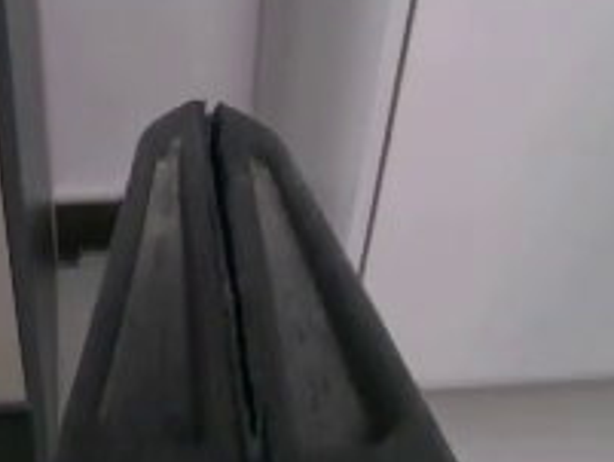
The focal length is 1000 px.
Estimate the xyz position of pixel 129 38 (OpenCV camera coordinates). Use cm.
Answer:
(-13.1, -14.2, 72.5)

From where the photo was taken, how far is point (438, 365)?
0.634m

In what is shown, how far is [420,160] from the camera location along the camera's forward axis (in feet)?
1.674

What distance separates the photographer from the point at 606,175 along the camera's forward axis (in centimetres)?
54.2

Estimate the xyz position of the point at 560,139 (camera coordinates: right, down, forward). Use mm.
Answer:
(122, -46, 517)

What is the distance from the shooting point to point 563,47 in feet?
1.570

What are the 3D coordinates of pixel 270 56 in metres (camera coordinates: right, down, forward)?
(-0.026, -0.120, 0.690)

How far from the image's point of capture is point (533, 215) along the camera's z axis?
55.3 centimetres

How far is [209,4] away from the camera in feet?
2.358

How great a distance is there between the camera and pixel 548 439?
74.3cm

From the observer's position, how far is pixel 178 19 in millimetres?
724

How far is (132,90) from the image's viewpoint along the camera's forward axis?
2.488ft
